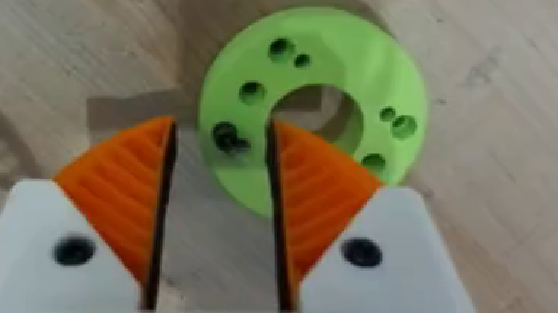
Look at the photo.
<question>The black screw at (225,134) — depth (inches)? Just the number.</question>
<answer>8.4</answer>
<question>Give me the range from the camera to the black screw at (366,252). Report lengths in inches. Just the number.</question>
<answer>3.7</answer>
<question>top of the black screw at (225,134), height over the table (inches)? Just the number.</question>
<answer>0.7</answer>
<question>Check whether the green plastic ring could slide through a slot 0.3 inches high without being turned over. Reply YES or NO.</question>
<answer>NO</answer>
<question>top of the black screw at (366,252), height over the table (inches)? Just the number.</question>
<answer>5.3</answer>
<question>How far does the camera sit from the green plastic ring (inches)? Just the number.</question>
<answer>7.8</answer>
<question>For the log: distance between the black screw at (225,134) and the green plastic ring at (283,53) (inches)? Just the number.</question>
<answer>1.6</answer>
